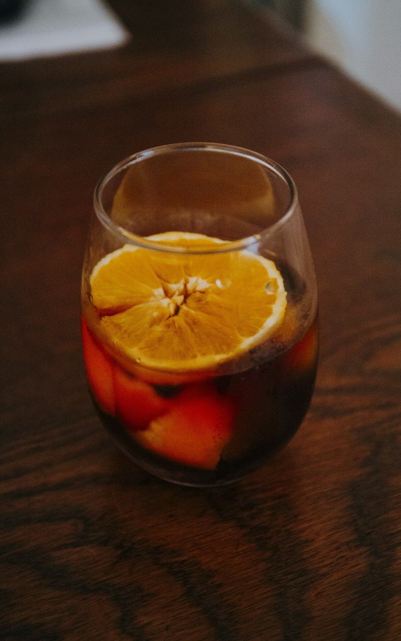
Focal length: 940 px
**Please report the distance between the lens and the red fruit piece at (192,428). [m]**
0.339

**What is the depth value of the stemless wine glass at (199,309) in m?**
0.333

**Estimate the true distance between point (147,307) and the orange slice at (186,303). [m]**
0.014

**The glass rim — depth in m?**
0.310

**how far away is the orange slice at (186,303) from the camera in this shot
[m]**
0.336

